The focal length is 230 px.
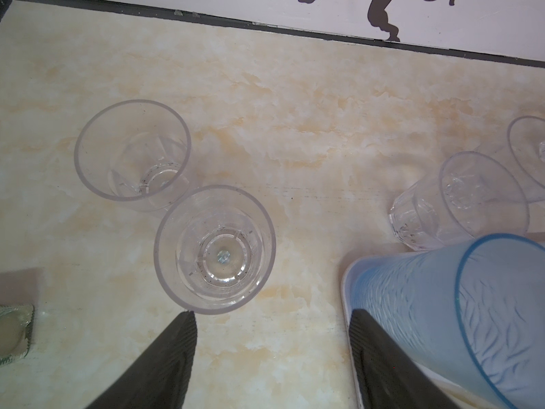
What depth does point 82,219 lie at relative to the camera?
0.24 metres

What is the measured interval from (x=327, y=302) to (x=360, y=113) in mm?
244

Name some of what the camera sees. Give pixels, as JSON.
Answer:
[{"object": "clear glass", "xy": [215, 249]}]

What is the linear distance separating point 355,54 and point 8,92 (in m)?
0.47

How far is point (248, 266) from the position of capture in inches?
9.43

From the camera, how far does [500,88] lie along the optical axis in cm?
37.7

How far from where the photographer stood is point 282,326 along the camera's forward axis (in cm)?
23.3

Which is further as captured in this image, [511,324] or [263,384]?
[263,384]

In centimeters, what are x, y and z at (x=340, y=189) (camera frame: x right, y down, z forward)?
(8.5, -1.9, 28.6)

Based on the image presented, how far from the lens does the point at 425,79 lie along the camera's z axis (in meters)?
0.36

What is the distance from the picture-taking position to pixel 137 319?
0.720 ft

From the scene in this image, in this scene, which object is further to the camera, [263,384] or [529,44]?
[529,44]

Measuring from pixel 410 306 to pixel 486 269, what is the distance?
67 mm

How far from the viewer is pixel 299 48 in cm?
34.8

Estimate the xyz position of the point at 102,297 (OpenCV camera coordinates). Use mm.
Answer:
(-163, 82, 221)

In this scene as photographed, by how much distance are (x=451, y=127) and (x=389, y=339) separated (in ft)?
1.24

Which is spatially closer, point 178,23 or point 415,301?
point 415,301

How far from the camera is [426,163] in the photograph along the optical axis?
0.31 m
